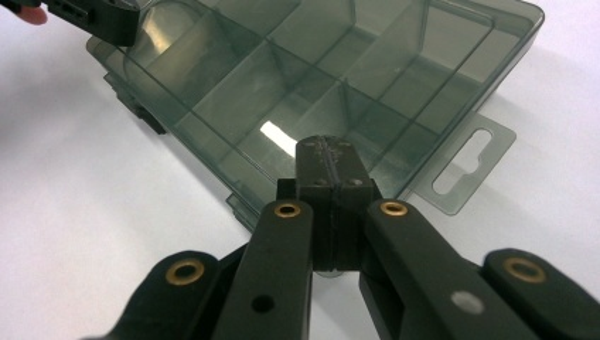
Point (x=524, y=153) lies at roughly 14.3 centimetres from the camera.
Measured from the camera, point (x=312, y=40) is 17.8 centimetres away.
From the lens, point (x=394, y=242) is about 6.1 centimetres away.
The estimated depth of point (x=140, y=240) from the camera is 17.0 centimetres.
